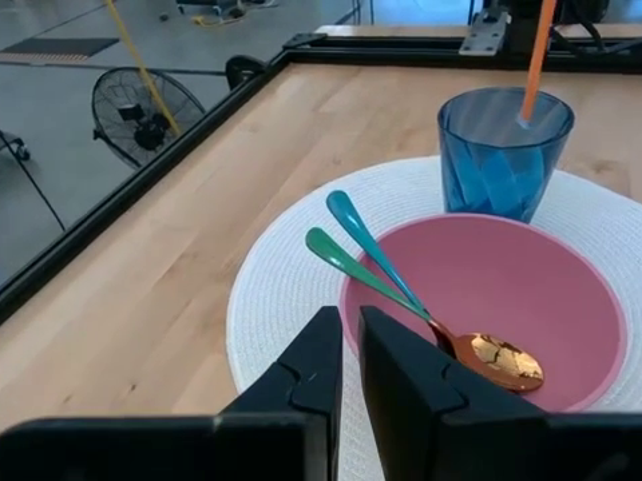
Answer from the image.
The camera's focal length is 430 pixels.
### Please tell me the depth of the spot at (x=639, y=60) as seen from the camera.
around 0.550 meters

### Please determine whether the spot at (x=316, y=237) is closer to the camera than the spot at (x=220, y=150). (yes/no)
yes

### Which is nearer in depth, the spot at (x=224, y=207) or the spot at (x=290, y=401)?
the spot at (x=290, y=401)

### What's the depth of the spot at (x=221, y=234) in this frame?
around 0.433 meters

### Compute the depth of the spot at (x=103, y=364) in camera coordinates.
around 0.333 meters

### how far the spot at (x=224, y=207) from the spot at (x=221, y=234)
around 0.044 meters

